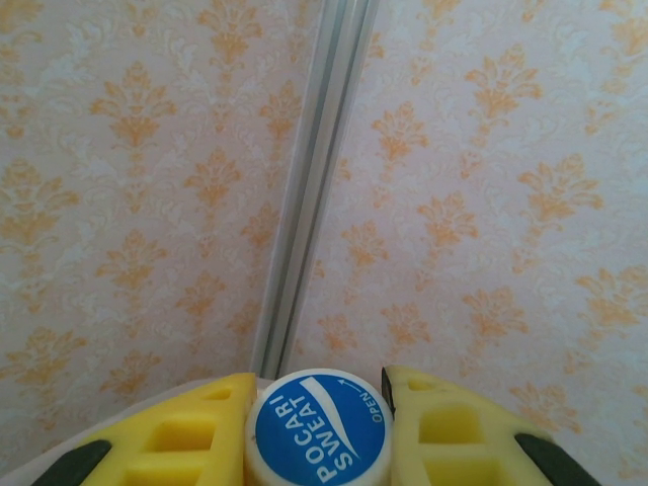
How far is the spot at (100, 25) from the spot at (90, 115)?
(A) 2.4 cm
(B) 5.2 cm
B
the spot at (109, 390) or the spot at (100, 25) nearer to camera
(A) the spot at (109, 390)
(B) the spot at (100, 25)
B
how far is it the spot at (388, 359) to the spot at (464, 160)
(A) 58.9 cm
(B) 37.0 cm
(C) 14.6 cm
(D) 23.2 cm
D
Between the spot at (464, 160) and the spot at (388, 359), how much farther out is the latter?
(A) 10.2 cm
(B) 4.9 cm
A
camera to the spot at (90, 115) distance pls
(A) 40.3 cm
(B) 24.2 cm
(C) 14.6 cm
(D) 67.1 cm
B
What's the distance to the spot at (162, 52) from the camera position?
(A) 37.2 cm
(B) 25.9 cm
B
